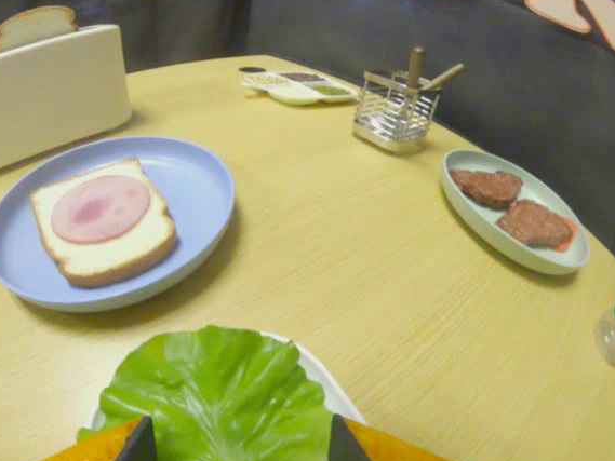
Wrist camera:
From this vantage point, how far off is the pale oval dish near (470, 217)?

Around 32.4 centimeters.

In this image, which is closer: the white toaster near (34, 96) or the small condiment tray near (298, 84)?

The white toaster.

What distance is the blue plate near (191, 179) from the camera at?

Around 30.4 centimeters.

what is distance of the spot at (84, 232) to the camera

Around 22.5 centimeters.

how much deeper in the frame is the round wooden table near (351, 266) than the spot at (27, 382)

Around 13.0 centimeters.

Which one's nearer, the spot at (410, 342) or the green lettuce leaf near (229, 449)?

The green lettuce leaf near (229, 449).

